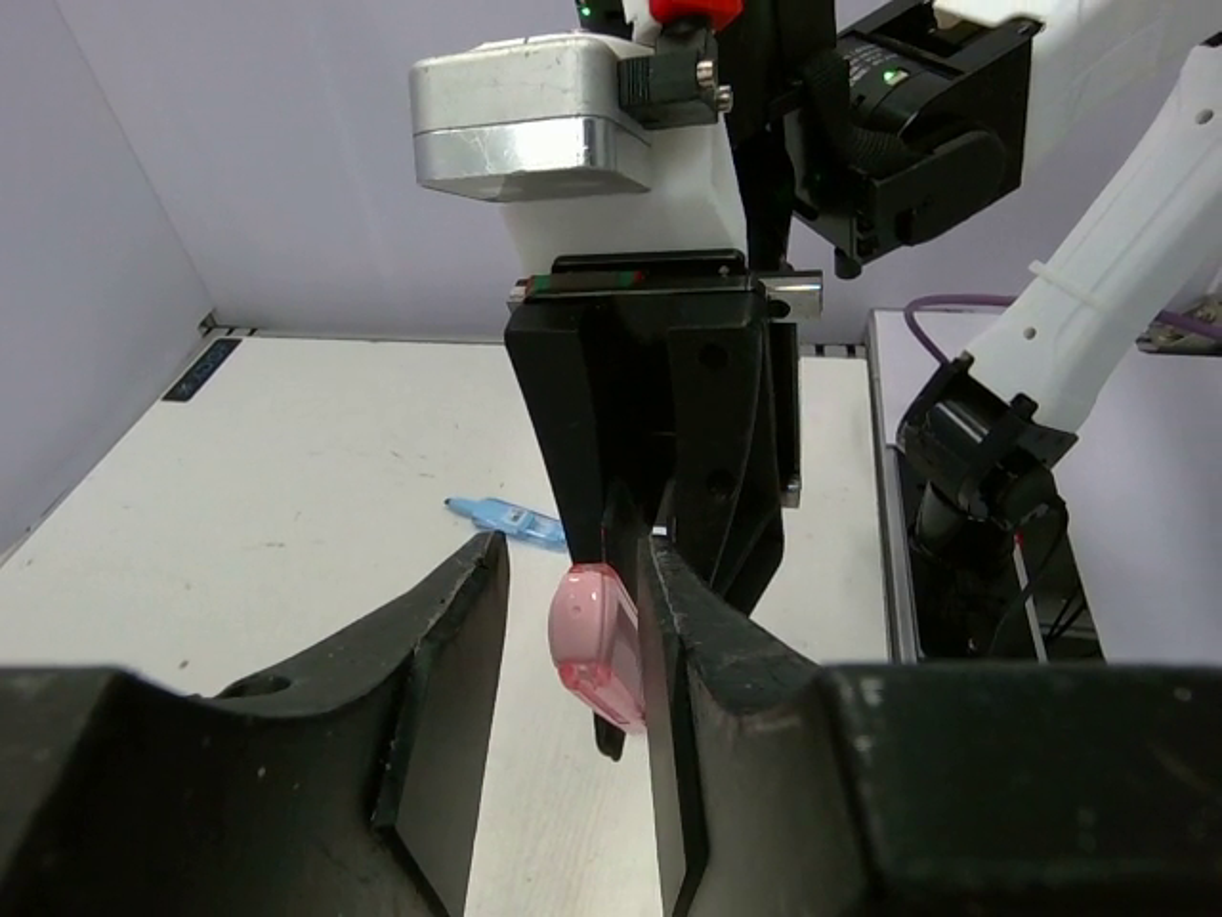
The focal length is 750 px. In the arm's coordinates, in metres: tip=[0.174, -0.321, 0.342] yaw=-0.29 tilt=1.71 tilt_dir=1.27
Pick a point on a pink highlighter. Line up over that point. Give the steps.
Pink highlighter: at (592, 621)
Going straight down, the gripper lands at: (576, 585)
Offset right in the picture ≈ 0.004 m
Offset up in the picture ≈ -0.008 m
Picture right, in the arm's axes = (cos(yaw), sin(yaw)) = (cos(-0.29), sin(-0.29)) = (0.958, -0.286)
Picture up, in the arm's axes = (-sin(yaw), cos(yaw)) = (0.286, 0.958)
Move = offset right × picture right + offset up × picture up = 0.004 × (0.958, -0.286) + (-0.008) × (0.286, 0.958) = (0.002, -0.009) m
Target = tip + move = (0.174, -0.321) + (0.002, -0.009) = (0.176, -0.330) m
Length of the move = √(0.002² + (-0.009)²) = 0.009 m
Lined up already (within 0.02 m)? 0.009 < 0.02, so yes
